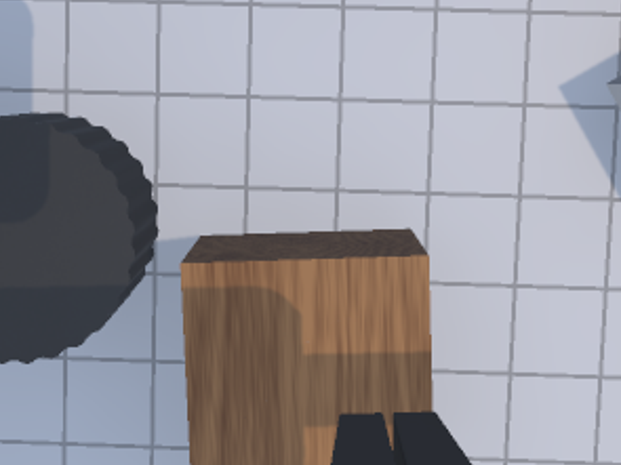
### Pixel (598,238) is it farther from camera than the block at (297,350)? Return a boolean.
true

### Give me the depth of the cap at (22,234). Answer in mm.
174

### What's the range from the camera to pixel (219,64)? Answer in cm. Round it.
19

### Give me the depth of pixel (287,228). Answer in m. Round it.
0.20

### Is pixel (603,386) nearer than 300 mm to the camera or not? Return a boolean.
true

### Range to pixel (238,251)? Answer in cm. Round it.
18

